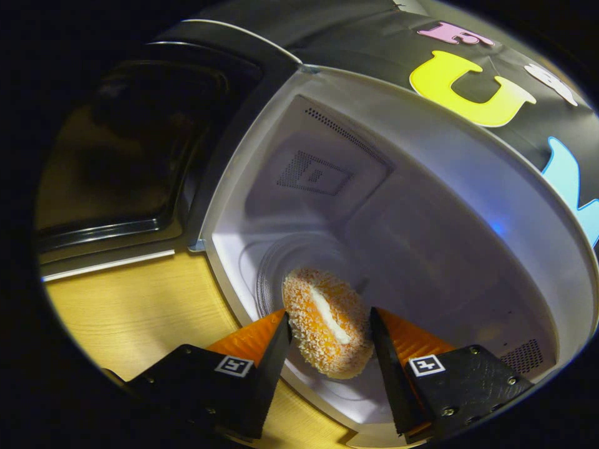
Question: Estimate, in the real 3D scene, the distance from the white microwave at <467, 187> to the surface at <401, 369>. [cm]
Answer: 9.2 centimeters.

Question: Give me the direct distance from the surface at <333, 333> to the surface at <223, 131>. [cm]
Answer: 17.8 centimeters.

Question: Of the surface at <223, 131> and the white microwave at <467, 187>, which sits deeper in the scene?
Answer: The surface at <223, 131>.

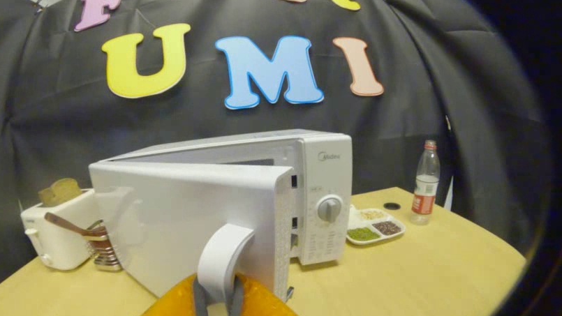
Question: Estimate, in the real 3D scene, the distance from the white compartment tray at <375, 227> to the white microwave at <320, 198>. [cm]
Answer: 28.2 centimeters.

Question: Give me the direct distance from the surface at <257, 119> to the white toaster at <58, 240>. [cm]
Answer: 72.4 centimeters.

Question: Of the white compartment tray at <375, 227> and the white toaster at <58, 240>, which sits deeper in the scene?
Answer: The white compartment tray.

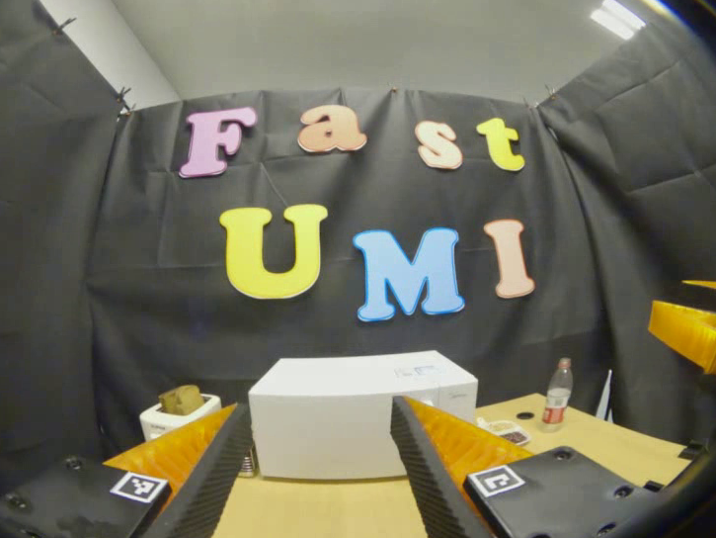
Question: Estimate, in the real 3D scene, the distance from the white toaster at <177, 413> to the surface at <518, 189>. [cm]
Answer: 147.8 centimeters.

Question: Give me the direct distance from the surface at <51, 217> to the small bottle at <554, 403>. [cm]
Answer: 160.5 centimeters.

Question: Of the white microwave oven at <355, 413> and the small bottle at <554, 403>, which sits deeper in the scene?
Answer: The small bottle.

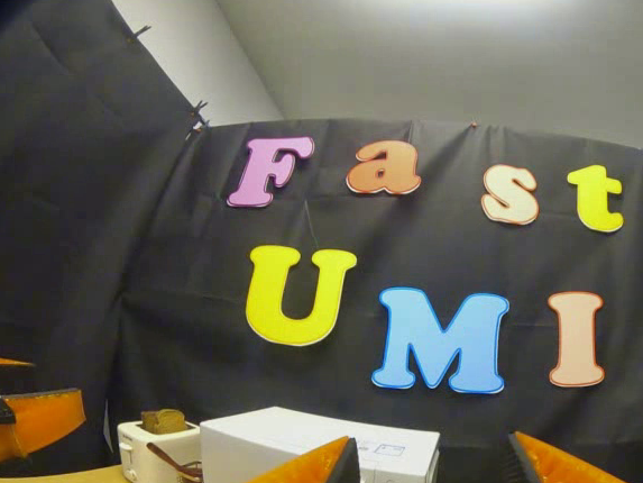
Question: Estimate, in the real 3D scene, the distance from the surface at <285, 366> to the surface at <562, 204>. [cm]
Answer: 100.5 centimeters.

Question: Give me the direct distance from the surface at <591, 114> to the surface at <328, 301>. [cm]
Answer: 239.2 centimeters.

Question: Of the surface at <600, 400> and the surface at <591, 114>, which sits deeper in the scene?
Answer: The surface at <591, 114>.

